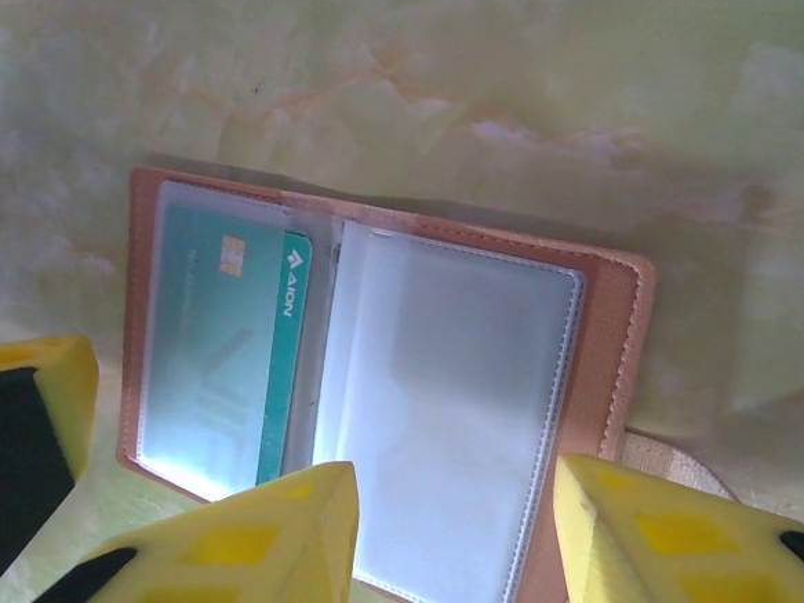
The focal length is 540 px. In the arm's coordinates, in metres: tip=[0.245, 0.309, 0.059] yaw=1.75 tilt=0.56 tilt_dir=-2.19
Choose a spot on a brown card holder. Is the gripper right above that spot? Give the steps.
Brown card holder: pixel (614, 316)
Going straight down, the gripper lands at: (524, 411)
Offset right in the picture ≈ 0.022 m
Offset up in the picture ≈ 0.024 m
Picture right, in the arm's axes = (cos(yaw), sin(yaw)) = (cos(1.75), sin(1.75)) = (-0.178, 0.984)
Picture up, in the arm's axes = (-sin(yaw), cos(yaw)) = (-0.984, -0.178)
Move = offset right * picture right + offset up * picture up = 0.022 * (-0.178, 0.984) + 0.024 * (-0.984, -0.178) = (-0.028, 0.017) m
Target = tip + move = (0.245, 0.309) + (-0.028, 0.017) = (0.217, 0.326) m
Distance to move = sqrt((-0.028)^2 + 0.017^2) = 0.033 m
Lined up (within 0.02 m)? 0.033 >= 0.02, so no
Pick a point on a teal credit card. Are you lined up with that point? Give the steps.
Teal credit card: pixel (228, 298)
Going straight down, the gripper lands at: (524, 411)
Offset right in the picture ≈ -0.085 m
Offset up in the picture ≈ 0.028 m
Picture right, in the arm's axes = (cos(yaw), sin(yaw)) = (cos(1.75), sin(1.75)) = (-0.178, 0.984)
Picture up, in the arm's axes = (-sin(yaw), cos(yaw)) = (-0.984, -0.178)
Move = offset right * picture right + offset up * picture up = -0.085 * (-0.178, 0.984) + 0.028 * (-0.984, -0.178) = (-0.012, -0.089) m
Target = tip + move = (0.245, 0.309) + (-0.012, -0.089) = (0.233, 0.220) m
Distance to move = sqrt((-0.012)^2 + (-0.089)^2) = 0.090 m
Lined up (within 0.02 m)? 0.090 >= 0.02, so no
